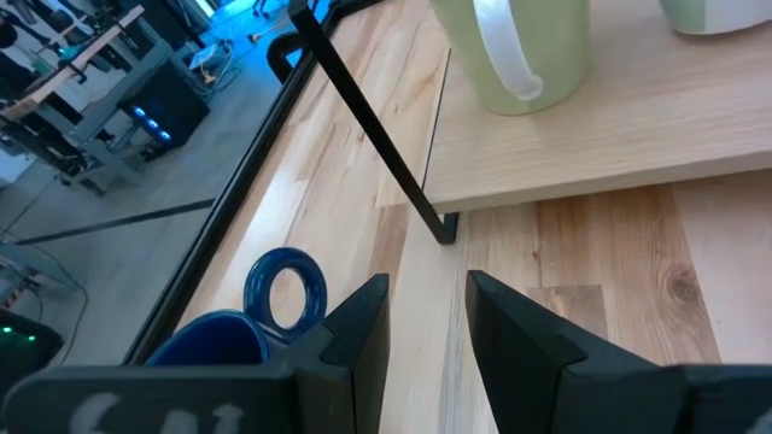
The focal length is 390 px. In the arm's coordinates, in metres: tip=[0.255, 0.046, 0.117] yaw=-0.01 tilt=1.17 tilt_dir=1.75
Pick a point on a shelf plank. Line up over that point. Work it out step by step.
Shelf plank: pixel (664, 121)
Where the gripper would land: (519, 426)
Offset right in the image ≈ 0.119 m
Offset up in the image ≈ 0.123 m
Image right, in the arm's axes = (cos(yaw), sin(yaw)) = (cos(-0.01), sin(-0.01)) = (1.000, -0.010)
Image up, in the arm's axes = (-sin(yaw), cos(yaw)) = (0.010, 1.000)
Move = offset right * image right + offset up * image up = 0.119 * (1.000, -0.010) + 0.123 * (0.010, 1.000) = (0.120, 0.122) m
Goal = tip + move = (0.255, 0.046) + (0.120, 0.122) = (0.375, 0.168) m
Distance to move = sqrt(0.120^2 + 0.122^2) = 0.171 m
Lined up already (within 0.02 m)? 0.171 >= 0.02, so no
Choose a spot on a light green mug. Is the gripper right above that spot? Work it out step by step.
Light green mug: pixel (537, 48)
Where the gripper would land: (519, 426)
Offset right in the image ≈ 0.068 m
Offset up in the image ≈ 0.159 m
Image right, in the arm's axes = (cos(yaw), sin(yaw)) = (cos(-0.01), sin(-0.01)) = (1.000, -0.010)
Image up, in the arm's axes = (-sin(yaw), cos(yaw)) = (0.010, 1.000)
Move = offset right * image right + offset up * image up = 0.068 * (1.000, -0.010) + 0.159 * (0.010, 1.000) = (0.070, 0.158) m
Goal = tip + move = (0.255, 0.046) + (0.070, 0.158) = (0.325, 0.204) m
Distance to move = sqrt(0.070^2 + 0.158^2) = 0.173 m
Lined up (within 0.02 m)? 0.173 >= 0.02, so no
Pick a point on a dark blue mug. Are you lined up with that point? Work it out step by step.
Dark blue mug: pixel (229, 336)
Where the gripper would land: (519, 426)
Offset right in the image ≈ -0.132 m
Offset up in the image ≈ 0.042 m
Image right, in the arm's axes = (cos(yaw), sin(yaw)) = (cos(-0.01), sin(-0.01)) = (1.000, -0.010)
Image up, in the arm's axes = (-sin(yaw), cos(yaw)) = (0.010, 1.000)
Move = offset right * image right + offset up * image up = -0.132 * (1.000, -0.010) + 0.042 * (0.010, 1.000) = (-0.132, 0.043) m
Goal = tip + move = (0.255, 0.046) + (-0.132, 0.043) = (0.123, 0.089) m
Distance to move = sqrt((-0.132)^2 + 0.043^2) = 0.139 m
Lined up (within 0.02 m)? 0.139 >= 0.02, so no
